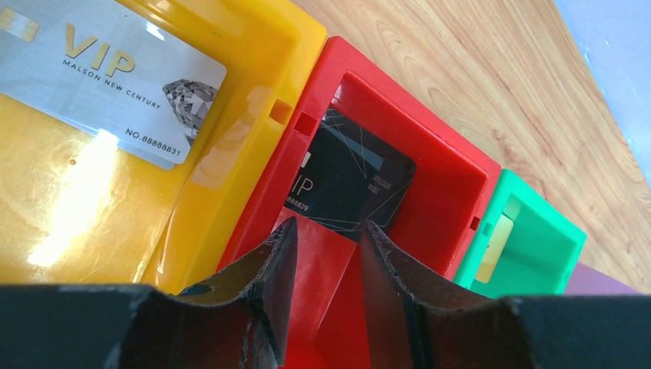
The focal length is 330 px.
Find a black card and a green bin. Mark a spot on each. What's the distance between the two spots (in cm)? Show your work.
Black card: at (348, 181), depth ≈ 18.6 cm
Green bin: at (537, 246), depth ≈ 25.3 cm
Gap in the image plane ≈ 15.7 cm
Depth gap = 25.3 - 18.6 = 6.7 cm
Distance = √(gap in the image plane² + depth gap²) = √(15.7² + 6.7²) = 17.1 cm
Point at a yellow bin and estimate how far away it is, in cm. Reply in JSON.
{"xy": [239, 147], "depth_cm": 12.0}
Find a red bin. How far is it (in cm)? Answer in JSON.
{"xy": [454, 193], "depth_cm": 18.6}
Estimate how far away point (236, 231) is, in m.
0.118
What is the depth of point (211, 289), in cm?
7.3
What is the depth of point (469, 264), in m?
0.179
